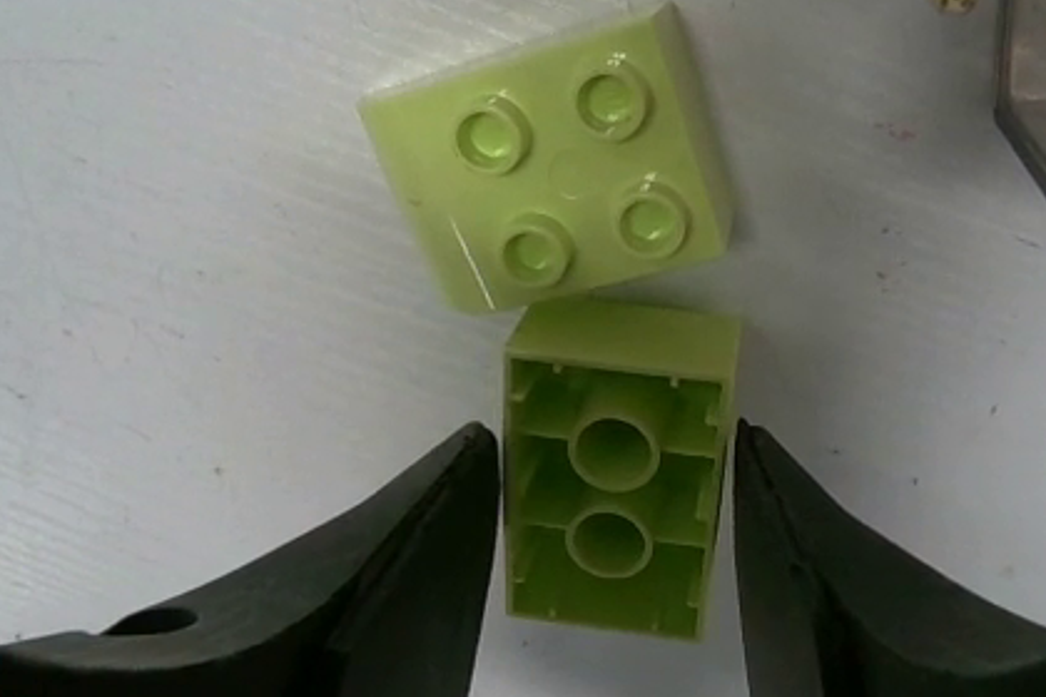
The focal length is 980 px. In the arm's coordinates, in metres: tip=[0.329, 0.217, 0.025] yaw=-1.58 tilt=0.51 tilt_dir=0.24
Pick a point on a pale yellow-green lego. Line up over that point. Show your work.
Pale yellow-green lego: at (618, 526)
Where the gripper would land: (614, 448)
Offset right in the picture ≈ 0.002 m
Offset up in the picture ≈ -0.009 m
Picture right, in the arm's axes = (cos(yaw), sin(yaw)) = (cos(-1.58), sin(-1.58)) = (-0.009, -1.000)
Picture up, in the arm's axes = (-sin(yaw), cos(yaw)) = (1.000, -0.009)
Move = offset right * picture right + offset up * picture up = 0.002 * (-0.009, -1.000) + (-0.009) * (1.000, -0.009) = (-0.009, -0.002) m
Target = tip + move = (0.329, 0.217) + (-0.009, -0.002) = (0.320, 0.215) m
Length of the move = sqrt((-0.009)^2 + (-0.002)^2) = 0.009 m
Lined up before moving (within 0.02 m)? 0.009 < 0.02, so yes
